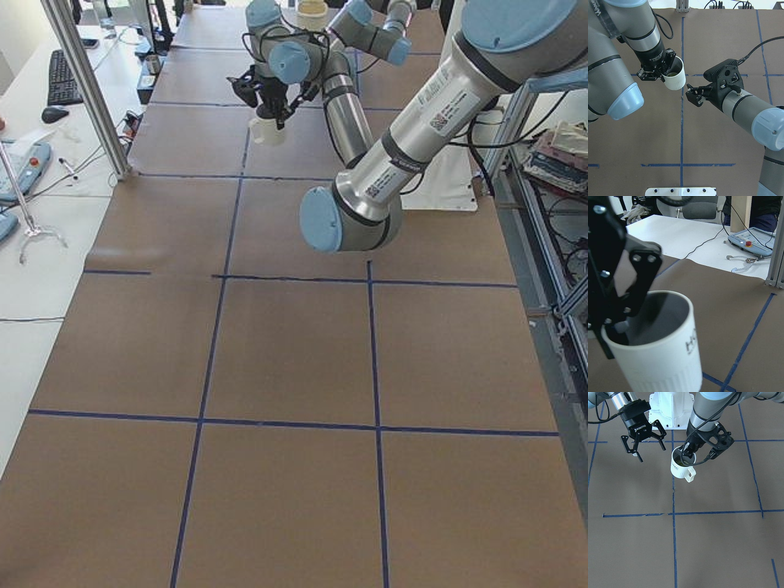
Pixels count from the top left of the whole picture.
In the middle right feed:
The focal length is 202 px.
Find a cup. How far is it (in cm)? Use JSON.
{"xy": [665, 363], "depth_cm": 18.8}
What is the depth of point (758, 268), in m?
0.93
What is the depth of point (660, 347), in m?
0.18
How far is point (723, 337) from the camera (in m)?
0.50
